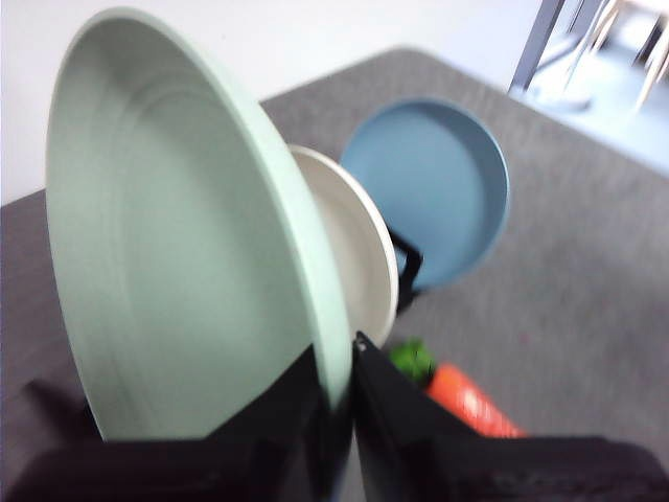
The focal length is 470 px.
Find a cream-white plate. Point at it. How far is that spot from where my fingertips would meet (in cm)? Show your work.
Where the fingertips would meet: at (342, 347), depth ≈ 13.3 cm
Cream-white plate: at (355, 256), depth ≈ 37.8 cm
Forward = object depth − fingertip depth = 37.8 − 13.3 = 24.5 cm
Right of the fingertips ≈ 1.1 cm
Down from the fingertips ≈ -2.3 cm
Distance = √(forward² + right² + down²) = √(24.5² + 1.1² + (-2.3)²) = 24.6 cm
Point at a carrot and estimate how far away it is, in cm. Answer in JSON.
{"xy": [470, 397], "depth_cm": 42.3}
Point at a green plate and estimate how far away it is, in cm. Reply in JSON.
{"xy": [179, 241], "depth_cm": 20.0}
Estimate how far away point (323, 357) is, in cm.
9.9
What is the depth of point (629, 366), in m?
0.510
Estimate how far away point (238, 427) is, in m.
0.083
